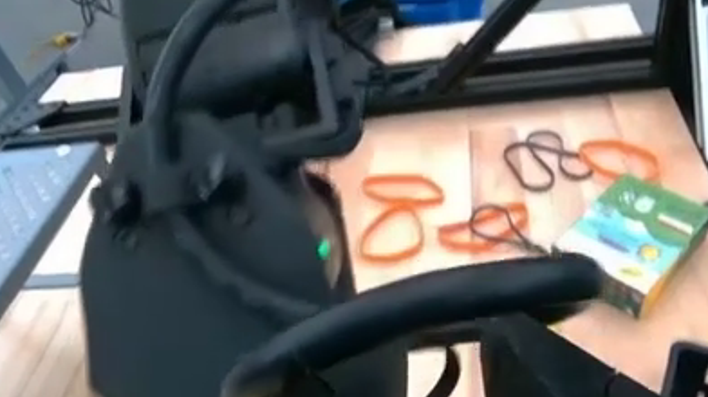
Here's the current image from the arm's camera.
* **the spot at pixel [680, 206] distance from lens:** 0.403 m
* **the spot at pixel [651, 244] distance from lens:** 0.384 m
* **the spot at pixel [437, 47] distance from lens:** 0.672 m
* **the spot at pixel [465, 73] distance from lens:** 0.568 m
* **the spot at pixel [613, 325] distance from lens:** 0.377 m
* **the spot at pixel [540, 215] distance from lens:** 0.465 m
